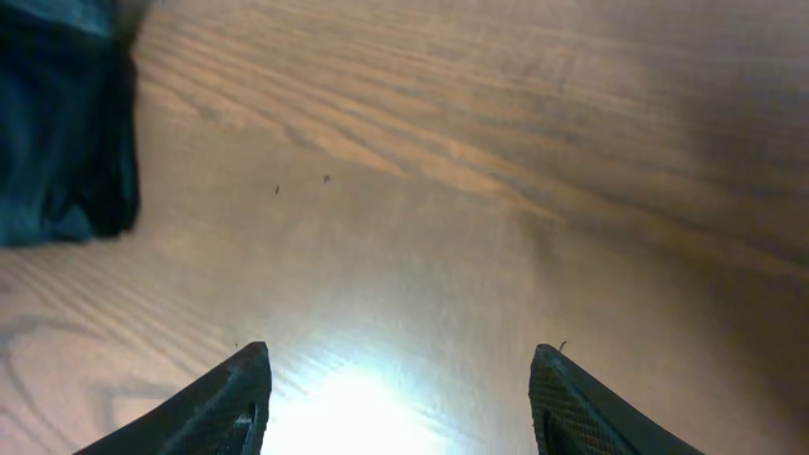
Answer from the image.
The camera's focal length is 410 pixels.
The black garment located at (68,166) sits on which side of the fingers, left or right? Left.
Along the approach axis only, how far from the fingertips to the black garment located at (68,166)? Approx. 9.0 in.
